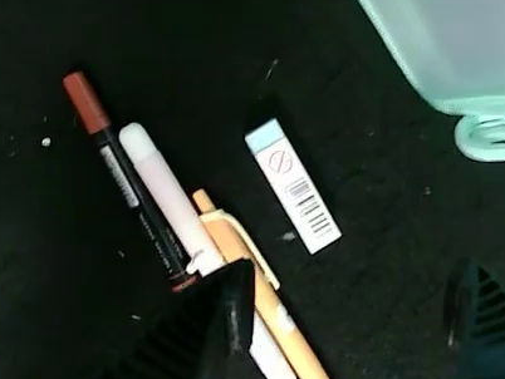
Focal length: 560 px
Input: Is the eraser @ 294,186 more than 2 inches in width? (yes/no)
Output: no
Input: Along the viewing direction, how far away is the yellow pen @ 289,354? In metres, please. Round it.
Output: about 0.27 metres
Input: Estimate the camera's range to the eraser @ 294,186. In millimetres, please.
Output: about 262 millimetres
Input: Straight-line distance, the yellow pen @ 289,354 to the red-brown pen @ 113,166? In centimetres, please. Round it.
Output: about 12 centimetres
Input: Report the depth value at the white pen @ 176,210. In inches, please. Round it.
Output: about 10 inches
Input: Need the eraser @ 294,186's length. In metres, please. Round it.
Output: about 0.06 metres
